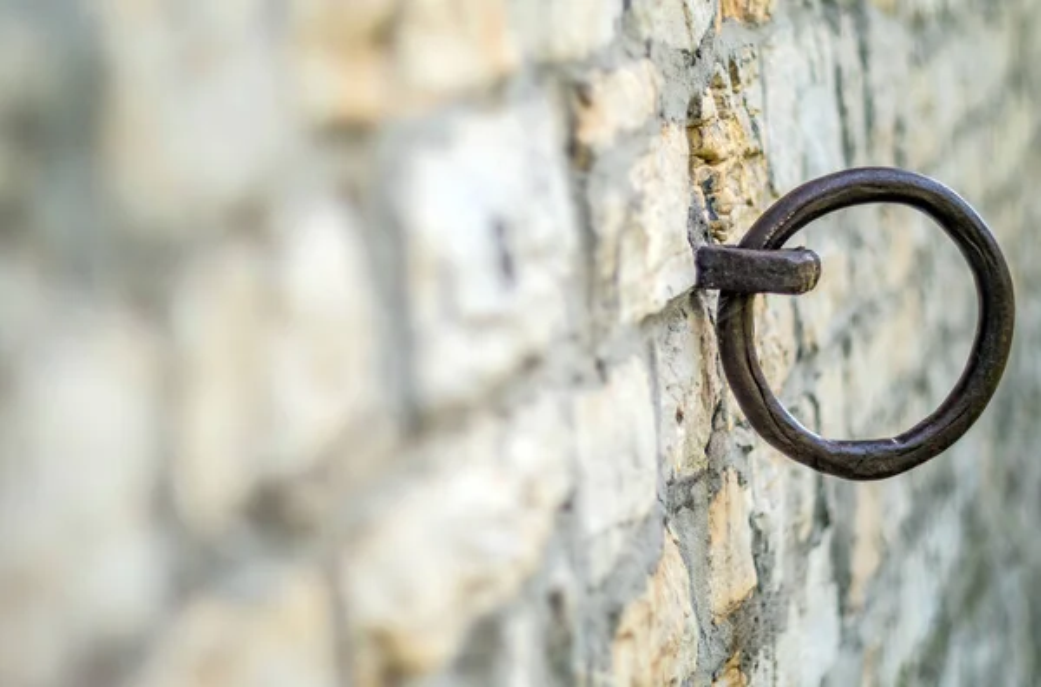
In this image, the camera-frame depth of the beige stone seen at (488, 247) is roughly 76.1cm.
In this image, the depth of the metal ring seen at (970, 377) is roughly 98.8cm.
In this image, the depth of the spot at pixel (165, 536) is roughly 64.1cm.
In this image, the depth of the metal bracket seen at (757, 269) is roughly 96.0cm.
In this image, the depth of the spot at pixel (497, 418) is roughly 76.7cm.
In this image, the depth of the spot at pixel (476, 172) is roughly 75.9cm.
